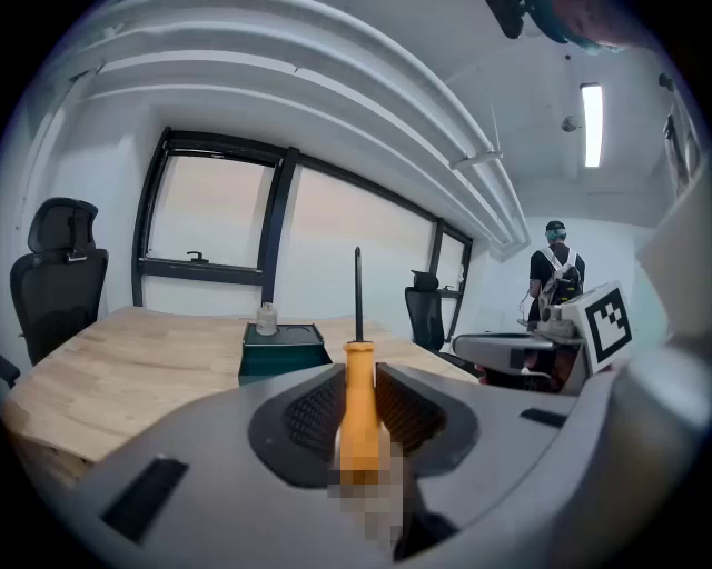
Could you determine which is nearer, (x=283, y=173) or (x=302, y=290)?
(x=283, y=173)

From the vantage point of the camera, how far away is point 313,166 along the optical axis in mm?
1013

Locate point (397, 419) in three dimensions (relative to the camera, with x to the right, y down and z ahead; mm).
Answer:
(25, 80, 82)

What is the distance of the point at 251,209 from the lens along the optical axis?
902 millimetres

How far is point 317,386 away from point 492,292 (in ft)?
11.153

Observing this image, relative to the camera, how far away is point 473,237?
6.994 feet

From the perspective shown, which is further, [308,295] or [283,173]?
[308,295]

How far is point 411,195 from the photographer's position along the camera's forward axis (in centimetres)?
136.6

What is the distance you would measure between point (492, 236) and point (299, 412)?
3017 mm

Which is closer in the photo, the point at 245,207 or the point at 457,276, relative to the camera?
the point at 245,207

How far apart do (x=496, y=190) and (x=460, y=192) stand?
0.387 meters

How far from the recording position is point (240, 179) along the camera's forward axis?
0.818m

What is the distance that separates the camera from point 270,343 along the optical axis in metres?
0.432

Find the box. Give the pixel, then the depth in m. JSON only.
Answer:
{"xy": [280, 347], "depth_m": 0.440}

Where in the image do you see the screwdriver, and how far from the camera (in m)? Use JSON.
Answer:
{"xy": [359, 406], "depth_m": 0.101}

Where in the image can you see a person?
(556,273)

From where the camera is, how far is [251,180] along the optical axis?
0.855 m

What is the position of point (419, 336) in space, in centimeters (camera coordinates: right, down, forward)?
(46.7, 37.5, 114.3)

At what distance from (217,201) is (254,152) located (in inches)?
14.67

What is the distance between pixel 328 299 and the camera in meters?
1.303
